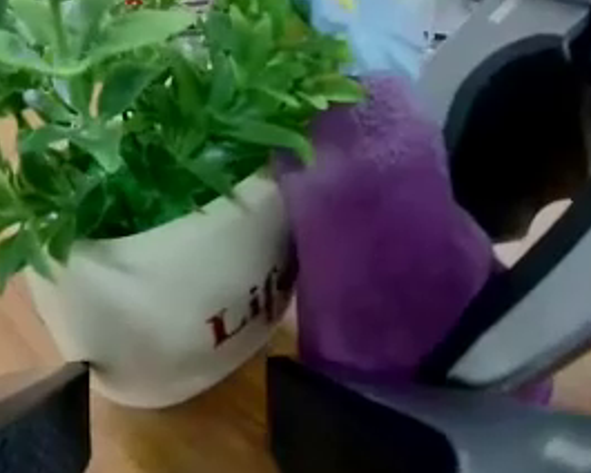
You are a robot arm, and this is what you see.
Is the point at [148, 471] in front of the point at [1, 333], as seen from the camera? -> yes
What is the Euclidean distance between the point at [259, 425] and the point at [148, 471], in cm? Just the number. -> 4.3
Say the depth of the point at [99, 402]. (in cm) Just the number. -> 11.4
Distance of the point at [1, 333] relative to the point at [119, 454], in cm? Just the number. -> 8.7
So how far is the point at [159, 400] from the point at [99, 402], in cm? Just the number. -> 2.9
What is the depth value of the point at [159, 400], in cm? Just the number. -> 11.1
